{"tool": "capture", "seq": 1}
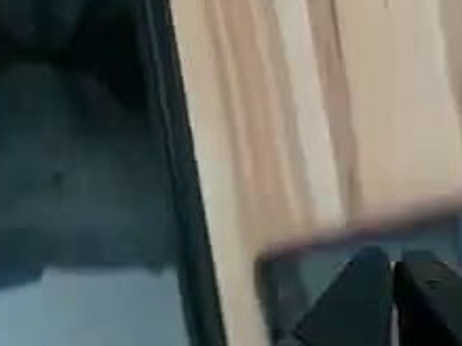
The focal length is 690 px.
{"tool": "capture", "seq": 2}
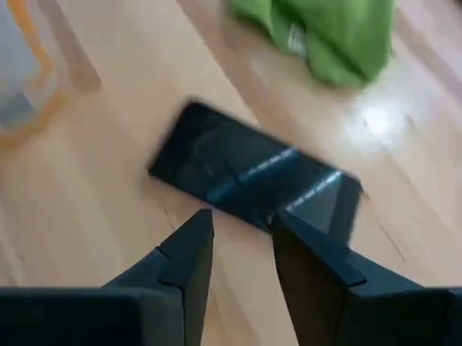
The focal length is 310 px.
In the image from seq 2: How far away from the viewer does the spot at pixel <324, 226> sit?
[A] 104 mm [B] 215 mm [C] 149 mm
[B] 215 mm
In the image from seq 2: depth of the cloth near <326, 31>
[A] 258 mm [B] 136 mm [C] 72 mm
[A] 258 mm
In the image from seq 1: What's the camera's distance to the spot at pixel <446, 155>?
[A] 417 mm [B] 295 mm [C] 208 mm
[C] 208 mm
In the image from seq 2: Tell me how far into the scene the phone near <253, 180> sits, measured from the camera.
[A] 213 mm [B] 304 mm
[A] 213 mm
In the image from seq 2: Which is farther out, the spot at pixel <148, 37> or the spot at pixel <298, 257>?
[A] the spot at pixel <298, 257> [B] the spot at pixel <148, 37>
[B] the spot at pixel <148, 37>
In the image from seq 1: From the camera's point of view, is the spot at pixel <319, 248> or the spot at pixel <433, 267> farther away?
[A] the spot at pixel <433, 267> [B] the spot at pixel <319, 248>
[B] the spot at pixel <319, 248>
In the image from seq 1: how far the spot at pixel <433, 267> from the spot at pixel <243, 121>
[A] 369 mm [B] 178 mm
[B] 178 mm
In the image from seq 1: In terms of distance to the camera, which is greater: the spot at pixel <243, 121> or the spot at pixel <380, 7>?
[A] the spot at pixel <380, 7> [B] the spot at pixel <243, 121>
[B] the spot at pixel <243, 121>
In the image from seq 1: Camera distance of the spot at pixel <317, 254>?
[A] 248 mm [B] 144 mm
[A] 248 mm
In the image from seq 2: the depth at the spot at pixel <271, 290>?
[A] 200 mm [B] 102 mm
[A] 200 mm
